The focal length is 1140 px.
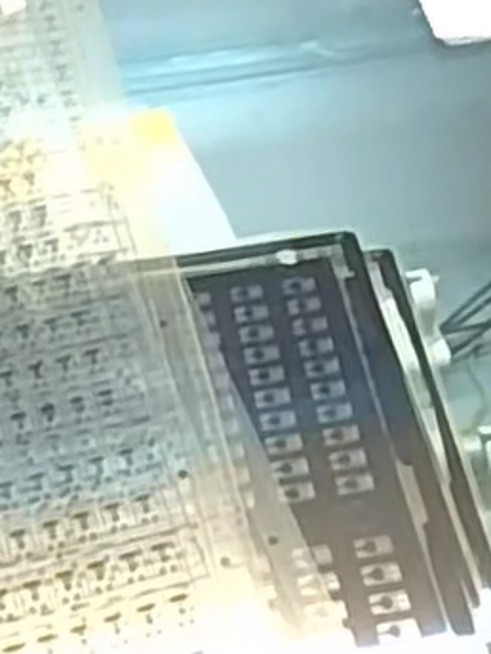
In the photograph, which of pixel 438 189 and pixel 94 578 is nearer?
pixel 94 578

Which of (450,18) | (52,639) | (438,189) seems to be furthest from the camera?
(438,189)

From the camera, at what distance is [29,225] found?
439 millimetres

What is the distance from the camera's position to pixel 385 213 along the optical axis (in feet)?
2.30

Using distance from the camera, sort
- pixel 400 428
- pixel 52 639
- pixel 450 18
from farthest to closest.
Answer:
1. pixel 450 18
2. pixel 400 428
3. pixel 52 639

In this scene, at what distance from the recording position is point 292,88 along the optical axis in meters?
0.77

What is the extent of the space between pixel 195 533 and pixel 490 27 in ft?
0.99

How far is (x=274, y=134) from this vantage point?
29.05 inches

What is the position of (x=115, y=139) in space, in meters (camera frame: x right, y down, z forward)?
(-0.052, -0.075, 0.472)

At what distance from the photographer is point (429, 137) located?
758mm

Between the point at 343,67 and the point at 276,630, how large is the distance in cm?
52.9

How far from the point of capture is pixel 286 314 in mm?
406

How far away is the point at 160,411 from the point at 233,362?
3.2 centimetres

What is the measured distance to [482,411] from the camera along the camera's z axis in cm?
59.8

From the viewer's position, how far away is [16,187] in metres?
0.45

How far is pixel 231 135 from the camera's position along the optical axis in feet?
2.40

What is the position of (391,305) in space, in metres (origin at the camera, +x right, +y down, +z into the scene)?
(0.052, -0.008, 0.410)

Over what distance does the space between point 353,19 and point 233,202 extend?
0.16 meters

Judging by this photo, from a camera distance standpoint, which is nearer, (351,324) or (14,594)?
(14,594)

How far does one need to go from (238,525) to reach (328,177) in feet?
1.34

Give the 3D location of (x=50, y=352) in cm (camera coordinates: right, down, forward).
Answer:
(-6.7, 0.9, 39.5)

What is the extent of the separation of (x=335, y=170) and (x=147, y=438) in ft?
1.28

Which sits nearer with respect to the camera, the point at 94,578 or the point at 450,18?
the point at 94,578
